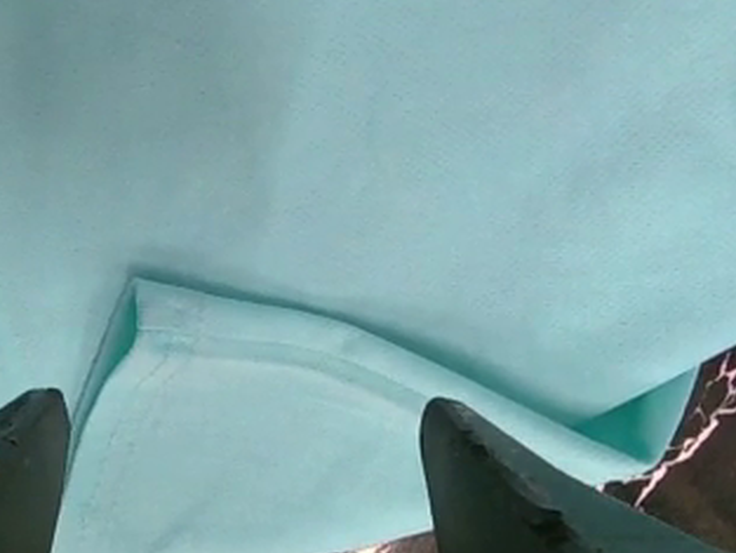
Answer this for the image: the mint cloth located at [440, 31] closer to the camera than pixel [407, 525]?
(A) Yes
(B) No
(A) Yes
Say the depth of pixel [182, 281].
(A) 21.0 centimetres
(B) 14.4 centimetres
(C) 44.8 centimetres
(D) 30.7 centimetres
(A) 21.0 centimetres
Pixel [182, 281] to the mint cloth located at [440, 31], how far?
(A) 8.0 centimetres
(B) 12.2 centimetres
(A) 8.0 centimetres
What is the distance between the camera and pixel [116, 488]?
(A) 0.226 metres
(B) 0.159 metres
(A) 0.226 metres
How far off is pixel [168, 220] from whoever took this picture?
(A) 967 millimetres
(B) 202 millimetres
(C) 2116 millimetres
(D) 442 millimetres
(B) 202 millimetres
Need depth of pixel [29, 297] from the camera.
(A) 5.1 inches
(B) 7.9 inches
(B) 7.9 inches
